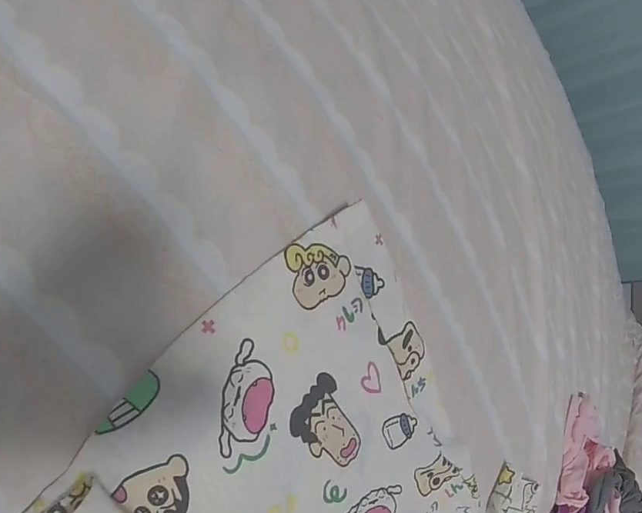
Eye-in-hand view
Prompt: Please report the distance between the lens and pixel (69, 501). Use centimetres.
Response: about 12.4 centimetres

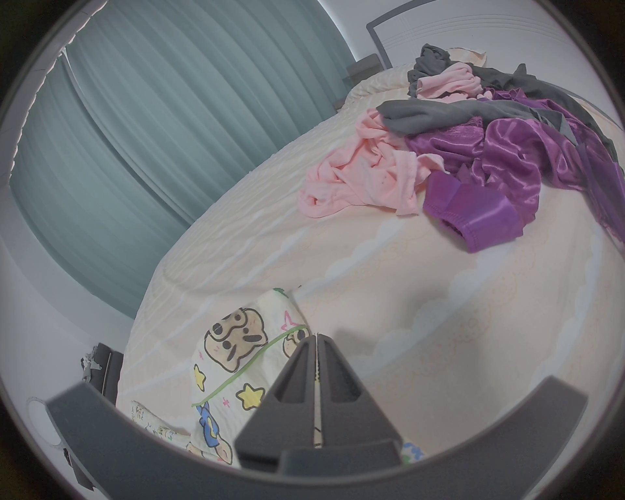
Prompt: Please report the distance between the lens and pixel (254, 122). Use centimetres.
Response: about 93.2 centimetres

